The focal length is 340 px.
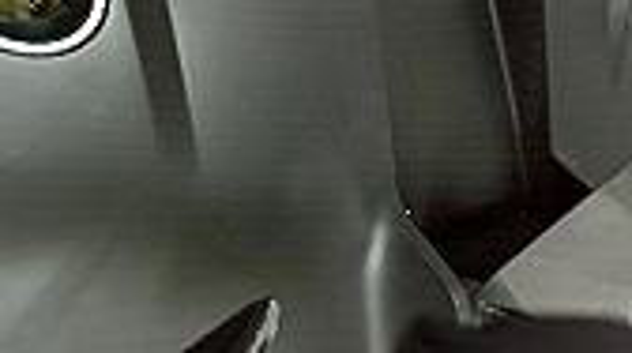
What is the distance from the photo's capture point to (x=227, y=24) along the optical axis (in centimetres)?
16.0

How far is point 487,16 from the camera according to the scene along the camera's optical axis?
0.994 feet

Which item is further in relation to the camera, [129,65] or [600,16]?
[600,16]

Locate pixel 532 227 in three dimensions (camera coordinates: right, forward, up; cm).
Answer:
(20.6, 31.2, -3.8)

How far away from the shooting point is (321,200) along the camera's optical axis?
202mm

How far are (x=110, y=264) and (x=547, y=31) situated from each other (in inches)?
15.16

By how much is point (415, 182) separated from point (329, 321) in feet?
0.436

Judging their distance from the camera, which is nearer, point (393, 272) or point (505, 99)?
point (393, 272)

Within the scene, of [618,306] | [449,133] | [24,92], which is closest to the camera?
[24,92]

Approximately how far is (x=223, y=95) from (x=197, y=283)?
3.75 inches

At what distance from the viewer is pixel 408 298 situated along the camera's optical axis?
218 mm

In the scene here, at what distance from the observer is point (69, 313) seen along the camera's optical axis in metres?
0.145

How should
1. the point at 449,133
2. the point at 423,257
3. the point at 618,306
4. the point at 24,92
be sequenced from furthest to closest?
the point at 449,133 → the point at 423,257 → the point at 618,306 → the point at 24,92

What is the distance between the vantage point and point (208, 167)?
167mm

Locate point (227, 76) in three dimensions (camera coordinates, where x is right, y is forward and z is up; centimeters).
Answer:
(-4.1, 16.4, 5.3)

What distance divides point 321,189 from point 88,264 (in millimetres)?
121

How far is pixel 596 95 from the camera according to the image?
1.156 feet

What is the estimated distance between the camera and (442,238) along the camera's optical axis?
294 millimetres

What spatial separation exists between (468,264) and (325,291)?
0.408ft

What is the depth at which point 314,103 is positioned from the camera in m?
0.190

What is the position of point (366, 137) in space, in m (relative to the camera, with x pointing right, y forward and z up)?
(0.035, 0.212, 0.031)

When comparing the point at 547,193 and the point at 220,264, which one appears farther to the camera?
the point at 547,193

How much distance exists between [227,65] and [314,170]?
0.241 feet
